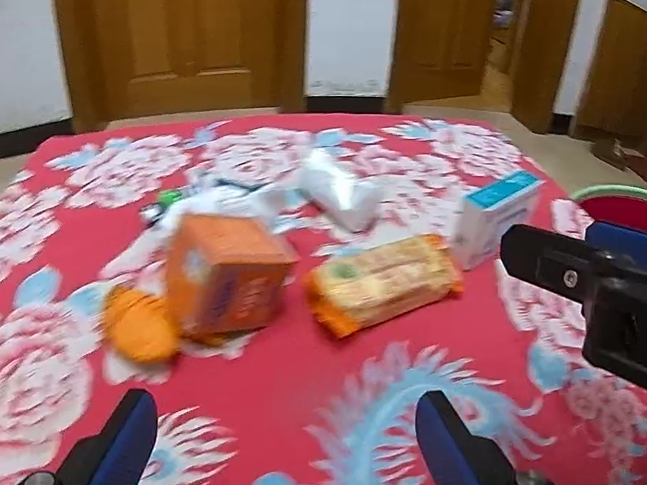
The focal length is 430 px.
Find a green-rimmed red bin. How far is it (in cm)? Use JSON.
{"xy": [640, 212], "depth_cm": 41.4}
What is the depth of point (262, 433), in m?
0.186
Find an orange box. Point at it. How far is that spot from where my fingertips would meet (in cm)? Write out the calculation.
Where the fingertips would meet: at (290, 395), depth ≈ 13.1 cm
Orange box: at (227, 275), depth ≈ 19.3 cm
Forward = object depth - fingertip depth = 19.3 - 13.1 = 6.2 cm
Right of the fingertips ≈ -2.9 cm
Down from the fingertips ≈ -3.8 cm
Total distance = √(forward² + right² + down²) = √(6.2² + (-2.9)² + (-3.8)²) = 7.8 cm
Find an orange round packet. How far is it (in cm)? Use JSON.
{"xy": [141, 329], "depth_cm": 20.0}
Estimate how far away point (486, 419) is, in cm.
19.0
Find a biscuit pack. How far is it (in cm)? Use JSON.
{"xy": [384, 283], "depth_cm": 22.8}
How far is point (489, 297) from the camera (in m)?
0.252
